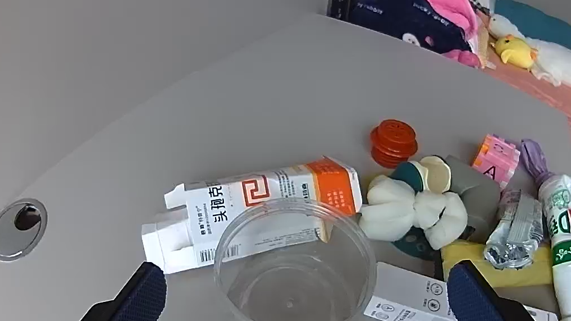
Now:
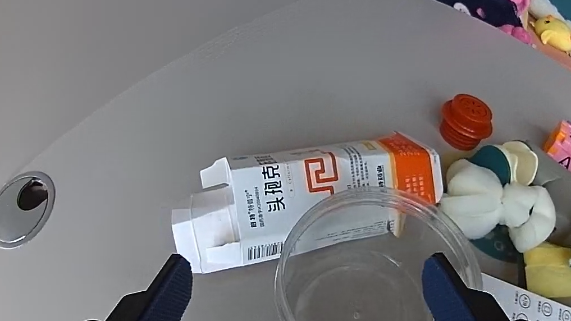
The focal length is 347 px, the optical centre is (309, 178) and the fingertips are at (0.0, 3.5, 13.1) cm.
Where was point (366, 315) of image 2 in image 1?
[298, 304]
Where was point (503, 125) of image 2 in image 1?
[434, 144]
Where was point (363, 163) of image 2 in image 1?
[290, 182]
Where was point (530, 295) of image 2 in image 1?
[442, 284]
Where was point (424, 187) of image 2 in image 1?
[344, 199]
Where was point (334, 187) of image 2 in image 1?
[266, 201]
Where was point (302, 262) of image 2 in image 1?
[245, 264]
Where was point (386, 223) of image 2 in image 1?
[313, 230]
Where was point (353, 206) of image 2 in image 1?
[280, 215]
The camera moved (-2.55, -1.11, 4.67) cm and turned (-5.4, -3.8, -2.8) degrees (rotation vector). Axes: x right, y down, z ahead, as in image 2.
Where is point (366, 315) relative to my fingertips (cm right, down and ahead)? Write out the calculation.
Same point in image 1: (298, 304)
Lens distortion: too large to triangulate
Depth by eye ~ 16.8 cm
Right of the camera ~ 3.0 cm
Down from the camera ~ 7.1 cm
Offset = (right, down, depth) - fingertips = (3.0, 7.1, 16.8) - (0.0, 3.5, 13.1) = (3.0, 3.6, 3.7) cm
Is that point where the fingertips would close? no
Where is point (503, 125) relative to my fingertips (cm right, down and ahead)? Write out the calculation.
Same point in image 1: (434, 144)
Lens distortion: too large to triangulate
Depth by eye ~ 28.5 cm
Right of the camera ~ 18.2 cm
Down from the camera ~ -4.9 cm
Offset = (right, down, depth) - fingertips = (18.2, -4.9, 28.5) - (0.0, 3.5, 13.1) = (18.2, -8.4, 15.4) cm
Is that point where the fingertips would close? no
